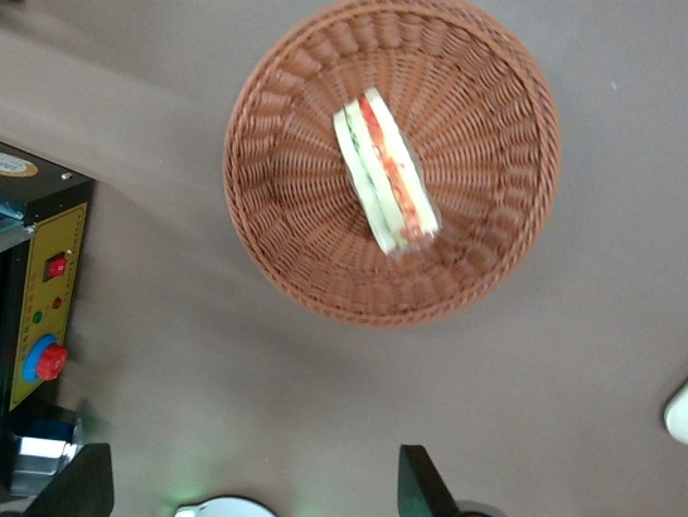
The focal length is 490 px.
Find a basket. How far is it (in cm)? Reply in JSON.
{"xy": [481, 101], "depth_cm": 43.6}
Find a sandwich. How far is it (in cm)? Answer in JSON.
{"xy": [386, 177], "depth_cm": 39.5}
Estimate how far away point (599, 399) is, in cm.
54.9
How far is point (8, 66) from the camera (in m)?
0.496
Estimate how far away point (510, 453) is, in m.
0.594
